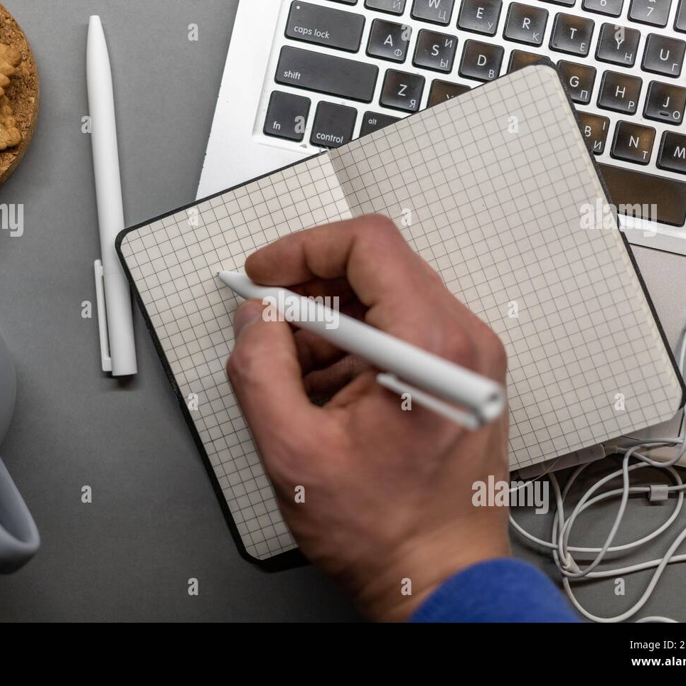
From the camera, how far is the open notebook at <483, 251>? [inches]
12.4 in
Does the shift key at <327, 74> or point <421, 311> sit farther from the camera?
the shift key at <327, 74>
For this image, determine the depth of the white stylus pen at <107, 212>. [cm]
33.9 cm
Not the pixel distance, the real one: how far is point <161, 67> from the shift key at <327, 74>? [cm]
7.4 cm
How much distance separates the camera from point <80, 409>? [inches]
13.8 in
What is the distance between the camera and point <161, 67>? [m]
0.351 m
